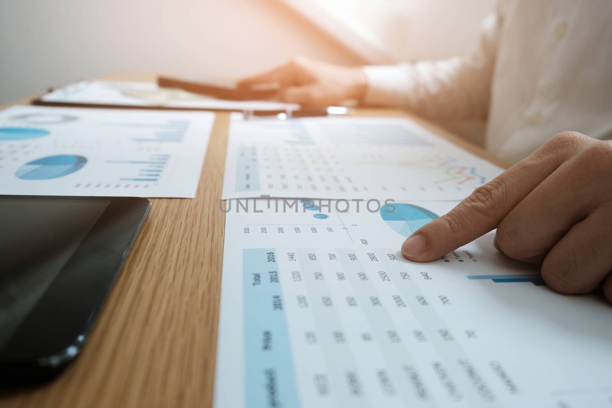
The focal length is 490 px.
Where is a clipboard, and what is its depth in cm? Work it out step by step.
Position in the image: (176, 101)
Edge pixels: (36, 98), (347, 111)
Apparent size = √((347 − 36)² + (111 − 98)²) = 311 px
Real size ≈ 32.6 cm
Depth = focal length × real size / apparent size = 490 × 32.6 / 311 = 51.4 cm
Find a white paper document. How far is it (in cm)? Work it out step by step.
Position in the image: (347, 161)
Edge pixels: (228, 153), (499, 168)
Apparent size = √((499 − 228)² + (168 − 153)²) = 271 px
Real size ≈ 20.0 cm
Depth = focal length × real size / apparent size = 490 × 20.0 / 271 = 36.2 cm
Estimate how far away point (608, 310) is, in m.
0.229
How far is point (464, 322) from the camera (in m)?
0.217
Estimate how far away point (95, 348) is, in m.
0.203
